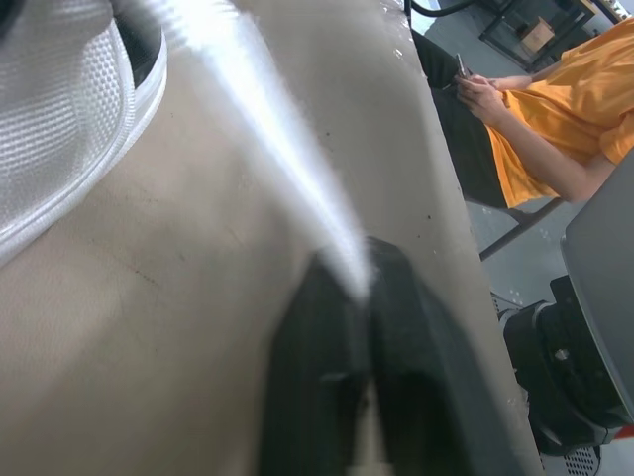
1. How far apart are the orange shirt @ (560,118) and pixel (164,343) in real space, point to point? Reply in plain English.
The distance is about 1016 millimeters.
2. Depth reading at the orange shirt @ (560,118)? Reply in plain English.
I'd say 870 millimeters.
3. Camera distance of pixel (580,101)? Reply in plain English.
I'd say 859 millimeters.
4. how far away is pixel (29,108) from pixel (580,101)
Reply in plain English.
1048 millimeters or so.
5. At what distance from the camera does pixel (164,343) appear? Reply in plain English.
Its depth is about 88 millimeters.
